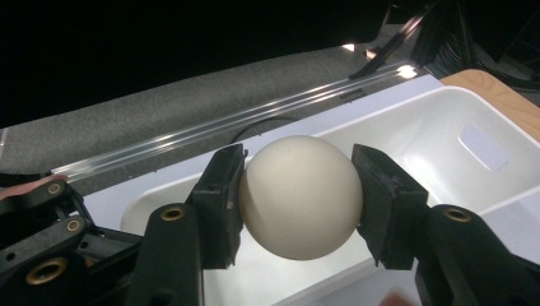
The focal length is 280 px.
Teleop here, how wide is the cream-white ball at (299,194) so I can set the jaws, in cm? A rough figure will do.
4 centimetres
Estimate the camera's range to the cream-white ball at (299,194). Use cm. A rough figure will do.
8 centimetres
